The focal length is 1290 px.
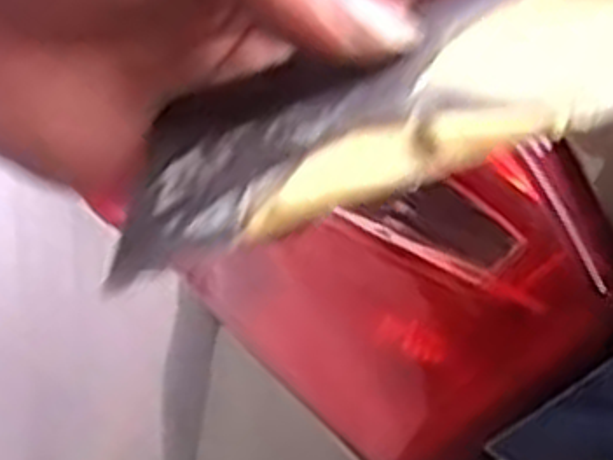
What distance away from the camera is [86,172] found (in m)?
0.280

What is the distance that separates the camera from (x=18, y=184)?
4.587ft

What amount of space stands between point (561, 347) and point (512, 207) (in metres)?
0.038

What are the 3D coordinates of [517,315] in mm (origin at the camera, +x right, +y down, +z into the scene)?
(55, 22, 334)

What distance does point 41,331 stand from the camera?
1576mm

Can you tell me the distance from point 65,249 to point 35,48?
1352 millimetres

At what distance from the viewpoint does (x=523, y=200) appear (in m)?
0.327

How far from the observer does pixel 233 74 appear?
0.282 metres

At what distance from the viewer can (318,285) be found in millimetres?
565

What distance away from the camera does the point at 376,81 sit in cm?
24.2

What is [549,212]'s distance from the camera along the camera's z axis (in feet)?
1.051

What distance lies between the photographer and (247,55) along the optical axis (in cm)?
28.2

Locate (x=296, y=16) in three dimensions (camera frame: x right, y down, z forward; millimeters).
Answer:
(-2, -40, 248)

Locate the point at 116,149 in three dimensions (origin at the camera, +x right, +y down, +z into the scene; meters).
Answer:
(-0.039, -0.016, 0.275)
